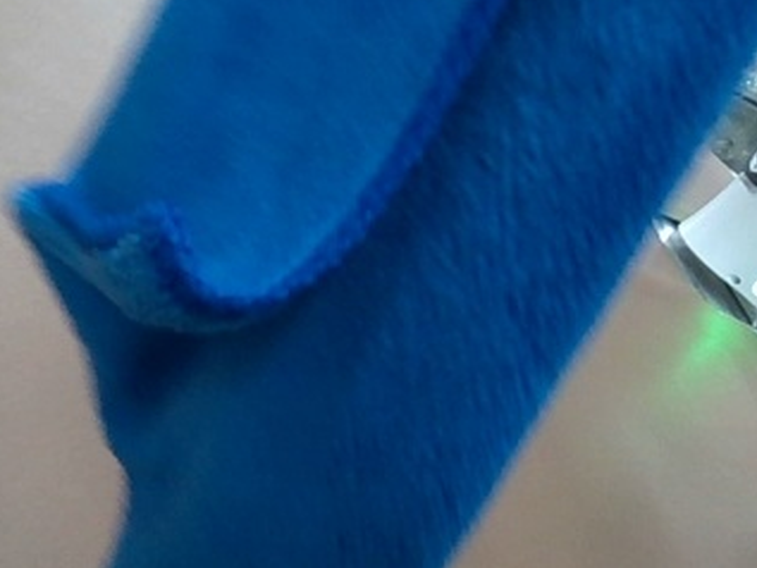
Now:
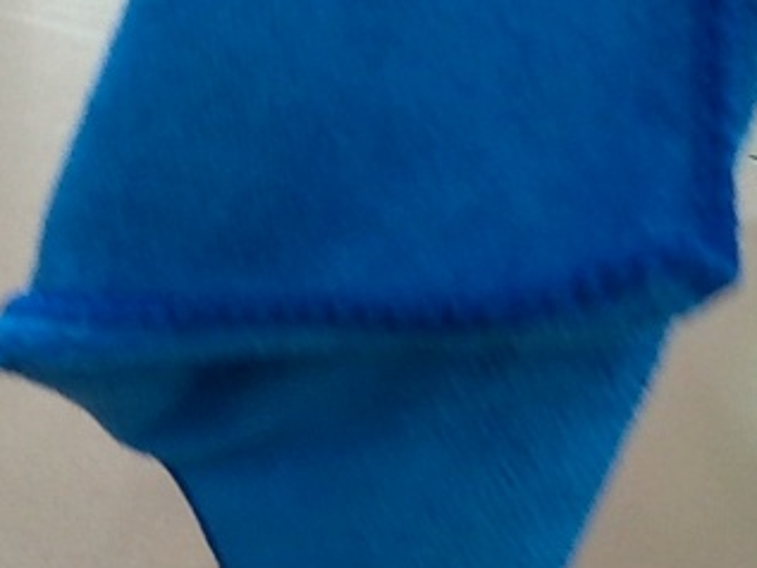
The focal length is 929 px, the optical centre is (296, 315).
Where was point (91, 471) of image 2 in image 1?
out of view
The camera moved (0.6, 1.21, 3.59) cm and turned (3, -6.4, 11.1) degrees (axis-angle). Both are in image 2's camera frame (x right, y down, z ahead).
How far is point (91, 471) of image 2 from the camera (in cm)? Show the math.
Match in image 1: out of view, so can't triangulate
Estimated depth ≈ 32.6 cm
